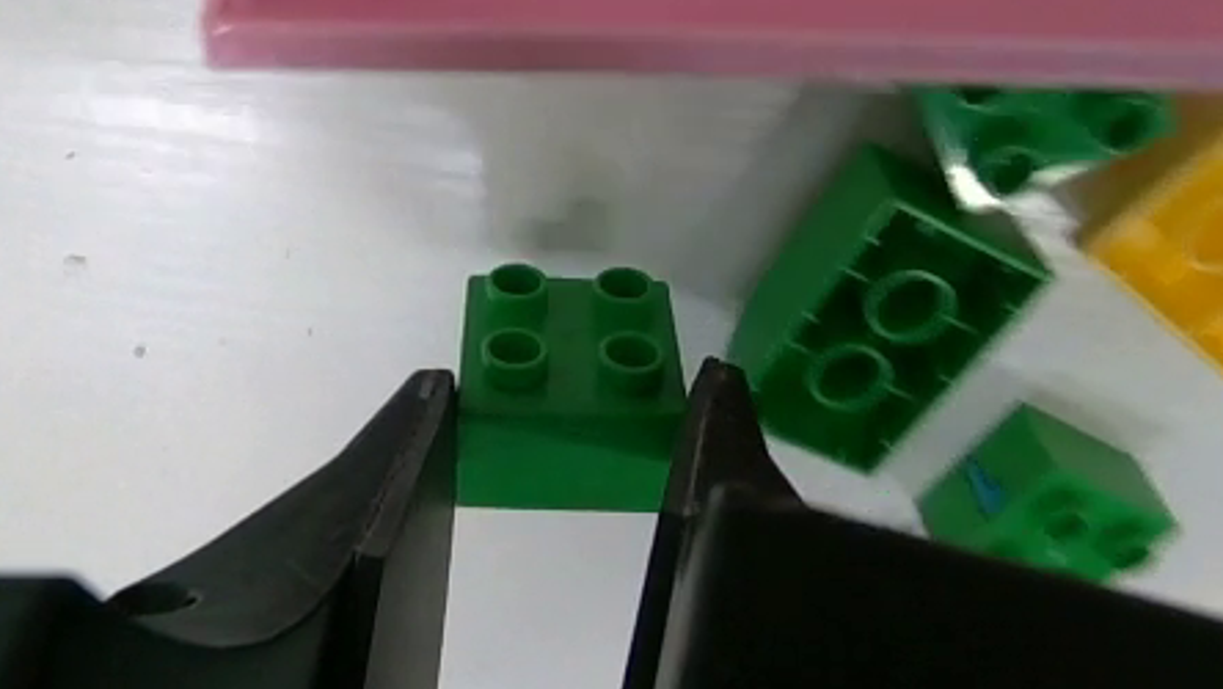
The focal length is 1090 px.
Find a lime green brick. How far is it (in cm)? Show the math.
Position in the image: (571, 378)
Endpoints: (569, 507), (575, 278)
Size in the image = sqrt((575 - 569)^2 + (507 - 278)^2) = 229 px
Physical size: about 3.5 cm
Distance = focal length * physical size / size in the image = 1090 * 3.5 / 229 = 16.7 cm
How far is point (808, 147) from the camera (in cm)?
17.7
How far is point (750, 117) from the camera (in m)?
0.174
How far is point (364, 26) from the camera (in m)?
0.089
